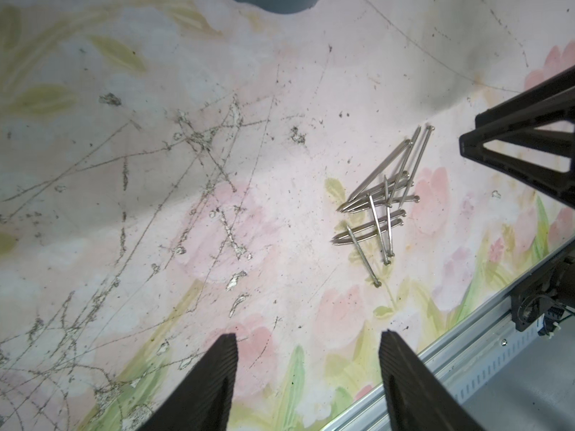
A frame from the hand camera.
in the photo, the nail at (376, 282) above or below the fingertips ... above
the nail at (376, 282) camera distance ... 0.23 metres
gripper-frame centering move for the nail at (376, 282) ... 0.07 metres right, 0.08 metres down
